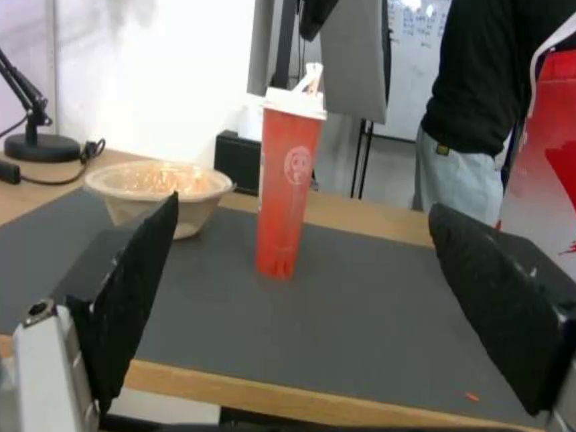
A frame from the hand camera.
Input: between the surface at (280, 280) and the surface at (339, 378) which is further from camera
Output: surface at (280, 280)
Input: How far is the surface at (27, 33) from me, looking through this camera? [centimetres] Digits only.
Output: 83.4
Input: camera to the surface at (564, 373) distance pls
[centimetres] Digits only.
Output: 8.2
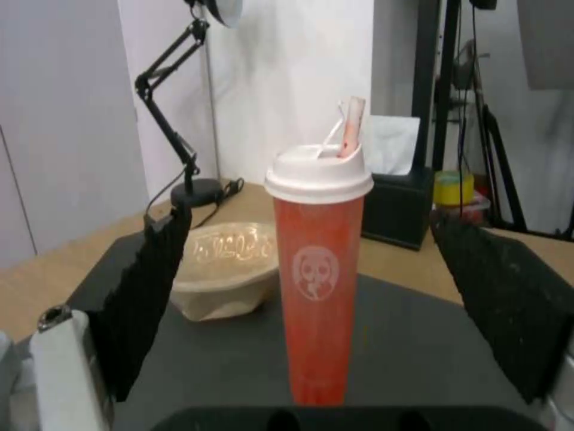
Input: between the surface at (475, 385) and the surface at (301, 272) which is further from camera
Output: surface at (475, 385)
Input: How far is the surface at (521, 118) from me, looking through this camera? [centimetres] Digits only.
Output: 244.2
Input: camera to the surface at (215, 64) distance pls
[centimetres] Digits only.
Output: 93.5
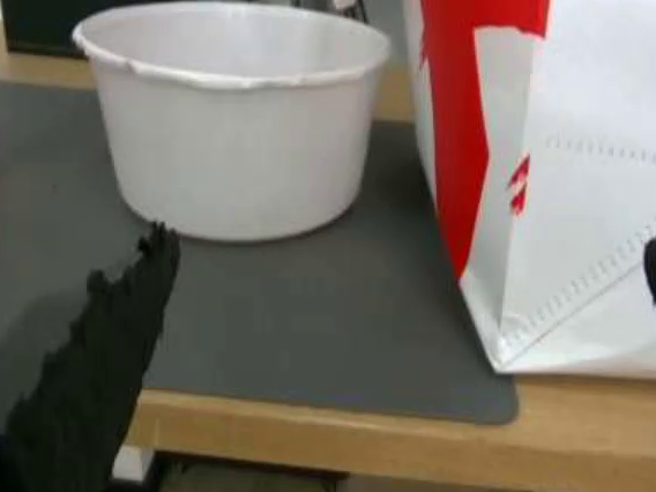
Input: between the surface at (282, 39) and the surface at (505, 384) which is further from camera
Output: surface at (282, 39)
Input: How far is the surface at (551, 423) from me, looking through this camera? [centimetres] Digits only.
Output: 27.5
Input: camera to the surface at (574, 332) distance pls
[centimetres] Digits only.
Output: 28.7
